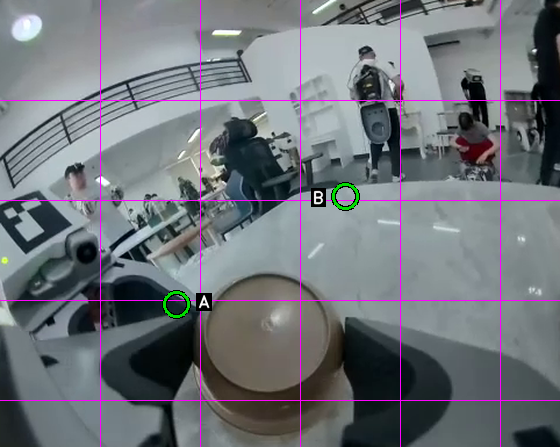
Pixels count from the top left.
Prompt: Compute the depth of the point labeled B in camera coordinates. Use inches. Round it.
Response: 14 in.

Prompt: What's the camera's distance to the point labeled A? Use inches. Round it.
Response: 5 in.

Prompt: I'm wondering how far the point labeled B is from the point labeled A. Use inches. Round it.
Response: 14 in.

